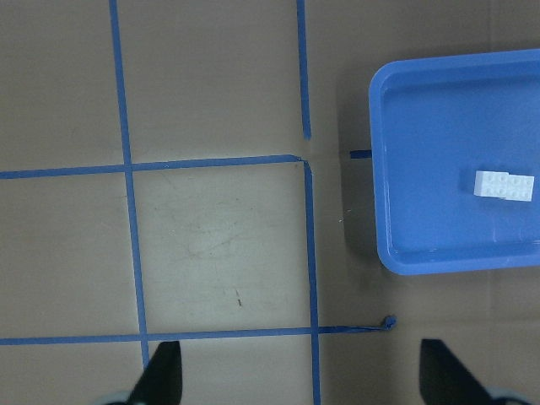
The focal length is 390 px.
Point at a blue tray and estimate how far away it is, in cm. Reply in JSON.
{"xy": [452, 117], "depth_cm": 50.7}
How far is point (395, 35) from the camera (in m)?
0.498
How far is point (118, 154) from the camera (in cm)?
52.4
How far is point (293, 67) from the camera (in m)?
0.505
